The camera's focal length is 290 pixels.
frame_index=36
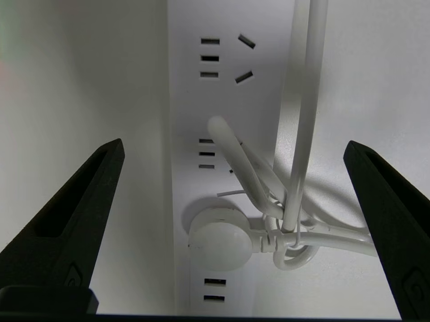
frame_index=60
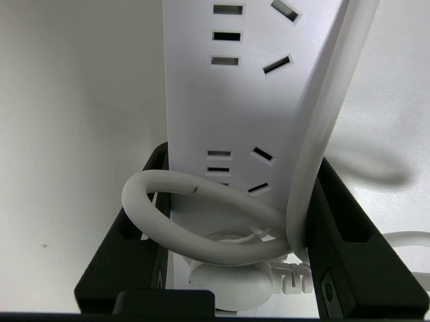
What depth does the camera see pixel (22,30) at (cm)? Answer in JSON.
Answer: {"result_cm": 14.1}
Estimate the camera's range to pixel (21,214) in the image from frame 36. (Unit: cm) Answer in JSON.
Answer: {"result_cm": 19.3}
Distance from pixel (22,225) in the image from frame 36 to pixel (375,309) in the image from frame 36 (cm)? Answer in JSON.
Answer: {"result_cm": 26.6}
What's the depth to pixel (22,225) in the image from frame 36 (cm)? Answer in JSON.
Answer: {"result_cm": 19.7}
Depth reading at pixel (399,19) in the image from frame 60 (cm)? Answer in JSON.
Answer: {"result_cm": 13.8}
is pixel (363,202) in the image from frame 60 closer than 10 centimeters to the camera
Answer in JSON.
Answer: {"result": false}
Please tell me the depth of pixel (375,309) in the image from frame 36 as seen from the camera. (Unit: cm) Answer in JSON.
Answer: {"result_cm": 22.2}
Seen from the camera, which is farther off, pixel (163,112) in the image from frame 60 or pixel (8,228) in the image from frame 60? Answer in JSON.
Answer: {"result": "pixel (8,228) in the image from frame 60"}
